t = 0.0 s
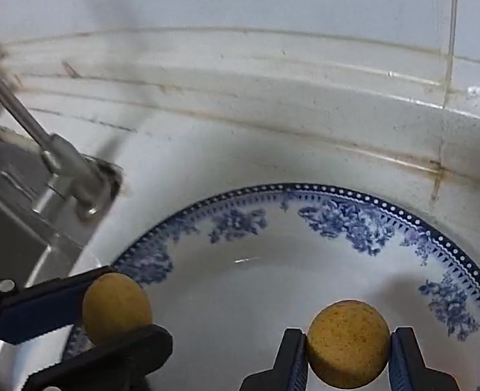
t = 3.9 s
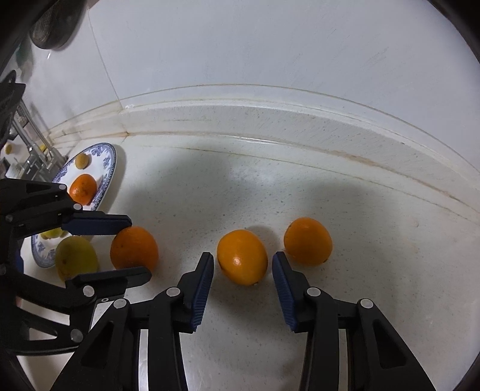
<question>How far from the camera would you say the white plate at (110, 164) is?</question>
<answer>0.195 m</answer>
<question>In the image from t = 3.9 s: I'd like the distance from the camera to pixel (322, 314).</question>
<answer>0.061 m</answer>
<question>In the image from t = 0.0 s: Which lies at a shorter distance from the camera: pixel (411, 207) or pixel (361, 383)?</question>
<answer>pixel (361, 383)</answer>
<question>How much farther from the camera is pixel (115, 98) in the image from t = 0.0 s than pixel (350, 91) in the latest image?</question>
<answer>0.186 m</answer>
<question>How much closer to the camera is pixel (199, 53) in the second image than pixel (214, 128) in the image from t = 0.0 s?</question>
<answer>0.122 m</answer>
